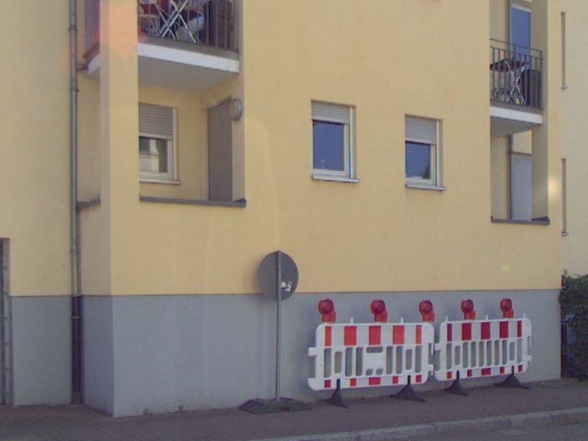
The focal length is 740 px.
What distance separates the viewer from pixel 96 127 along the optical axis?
28.6ft

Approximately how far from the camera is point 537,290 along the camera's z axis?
1235 centimetres

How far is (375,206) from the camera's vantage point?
34.8 ft

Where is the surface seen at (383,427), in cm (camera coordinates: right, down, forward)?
(98, 218, 796)

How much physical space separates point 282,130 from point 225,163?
2.80 feet

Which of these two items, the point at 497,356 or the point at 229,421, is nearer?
the point at 229,421

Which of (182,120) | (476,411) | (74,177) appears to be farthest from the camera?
(182,120)

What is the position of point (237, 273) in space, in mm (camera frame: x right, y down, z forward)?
(-714, 647, 9381)

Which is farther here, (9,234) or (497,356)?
(497,356)

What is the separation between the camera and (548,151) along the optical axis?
1262cm

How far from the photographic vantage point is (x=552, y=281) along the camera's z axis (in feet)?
41.1

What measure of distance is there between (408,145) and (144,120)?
4.81 metres

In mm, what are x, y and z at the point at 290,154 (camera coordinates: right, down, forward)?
(-41, -820, 9885)

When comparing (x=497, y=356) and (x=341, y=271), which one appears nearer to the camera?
(x=341, y=271)

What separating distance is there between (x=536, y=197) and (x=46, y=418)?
28.0 feet

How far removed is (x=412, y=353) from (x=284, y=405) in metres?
2.53

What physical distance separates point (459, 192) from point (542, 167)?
1983 millimetres

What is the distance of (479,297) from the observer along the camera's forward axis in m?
11.6

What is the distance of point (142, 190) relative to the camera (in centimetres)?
1017

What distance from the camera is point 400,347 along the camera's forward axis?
10.5 m

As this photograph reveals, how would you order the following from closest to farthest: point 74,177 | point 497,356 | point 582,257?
point 74,177, point 497,356, point 582,257

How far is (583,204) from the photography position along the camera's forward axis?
49.6 feet

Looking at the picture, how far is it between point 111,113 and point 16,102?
5.00 ft
